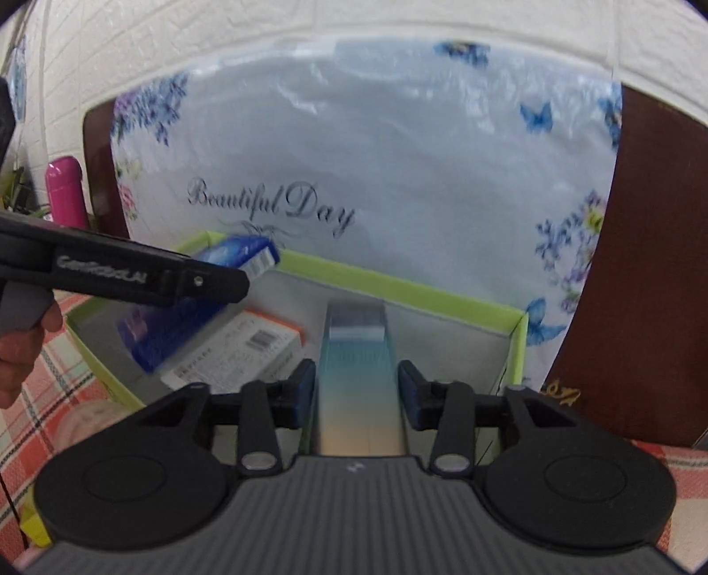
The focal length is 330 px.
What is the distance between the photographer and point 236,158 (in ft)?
0.757

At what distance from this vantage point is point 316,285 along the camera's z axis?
24.7cm

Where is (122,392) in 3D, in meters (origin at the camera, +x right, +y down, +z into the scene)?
(-0.122, 0.054, 0.135)

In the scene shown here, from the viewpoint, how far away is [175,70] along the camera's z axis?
8.89 inches

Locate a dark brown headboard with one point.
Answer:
(655, 266)

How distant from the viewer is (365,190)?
0.661ft

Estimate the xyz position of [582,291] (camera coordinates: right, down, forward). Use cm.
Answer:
(14.0, 0.2, 16.8)

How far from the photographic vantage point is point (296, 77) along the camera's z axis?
182mm

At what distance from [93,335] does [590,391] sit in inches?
14.45

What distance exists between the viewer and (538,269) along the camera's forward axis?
17.5cm

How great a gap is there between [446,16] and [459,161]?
0.099 m

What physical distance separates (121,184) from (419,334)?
0.379 meters

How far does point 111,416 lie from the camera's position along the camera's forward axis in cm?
19.9

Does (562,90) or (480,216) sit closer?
(562,90)

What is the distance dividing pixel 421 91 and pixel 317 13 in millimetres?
109

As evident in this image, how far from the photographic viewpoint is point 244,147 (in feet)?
0.733

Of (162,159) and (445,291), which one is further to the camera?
(162,159)
